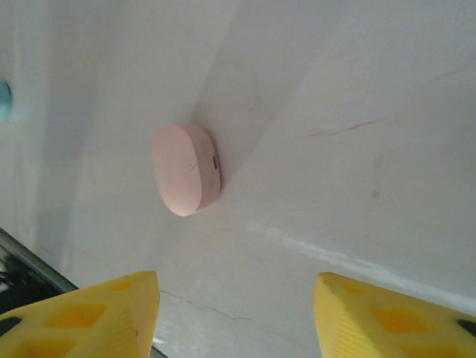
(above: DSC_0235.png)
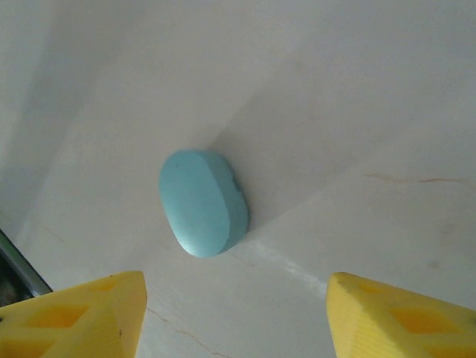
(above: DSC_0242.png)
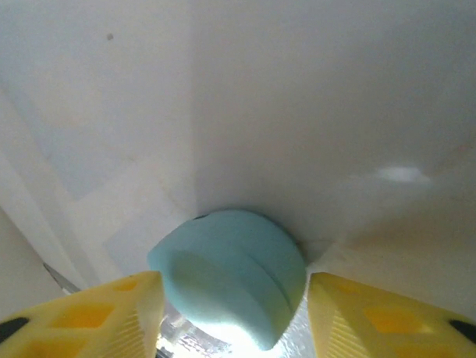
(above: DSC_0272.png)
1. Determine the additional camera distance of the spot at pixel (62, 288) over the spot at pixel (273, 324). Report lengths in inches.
24.0 in
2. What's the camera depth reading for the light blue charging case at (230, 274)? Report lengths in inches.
3.0 in
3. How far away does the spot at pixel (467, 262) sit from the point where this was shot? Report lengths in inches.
2.5 in
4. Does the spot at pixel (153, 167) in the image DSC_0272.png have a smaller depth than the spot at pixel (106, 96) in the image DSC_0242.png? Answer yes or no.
yes
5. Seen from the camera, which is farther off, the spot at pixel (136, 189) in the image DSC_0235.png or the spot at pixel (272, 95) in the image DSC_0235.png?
the spot at pixel (136, 189) in the image DSC_0235.png
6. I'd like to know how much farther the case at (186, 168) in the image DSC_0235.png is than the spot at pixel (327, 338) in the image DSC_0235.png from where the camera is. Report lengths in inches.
4.4 in
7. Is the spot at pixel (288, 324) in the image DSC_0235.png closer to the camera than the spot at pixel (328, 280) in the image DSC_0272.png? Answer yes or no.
no
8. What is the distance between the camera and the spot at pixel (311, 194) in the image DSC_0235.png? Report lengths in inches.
6.7 in
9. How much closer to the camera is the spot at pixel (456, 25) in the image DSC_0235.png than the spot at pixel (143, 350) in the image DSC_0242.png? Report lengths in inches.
4.0 in
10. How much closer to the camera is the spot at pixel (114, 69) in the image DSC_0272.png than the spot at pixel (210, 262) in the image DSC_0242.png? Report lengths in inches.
3.4 in
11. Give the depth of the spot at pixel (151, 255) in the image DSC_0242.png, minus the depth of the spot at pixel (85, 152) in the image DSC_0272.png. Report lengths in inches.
2.2 in
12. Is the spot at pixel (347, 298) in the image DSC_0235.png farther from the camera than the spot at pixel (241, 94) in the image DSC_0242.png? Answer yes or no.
no
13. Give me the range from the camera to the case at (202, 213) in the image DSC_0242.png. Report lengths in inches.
6.2 in
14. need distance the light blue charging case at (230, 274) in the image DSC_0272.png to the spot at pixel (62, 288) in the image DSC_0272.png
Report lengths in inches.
30.1 in
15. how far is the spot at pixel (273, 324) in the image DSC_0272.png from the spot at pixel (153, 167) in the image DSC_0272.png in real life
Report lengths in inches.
2.9 in
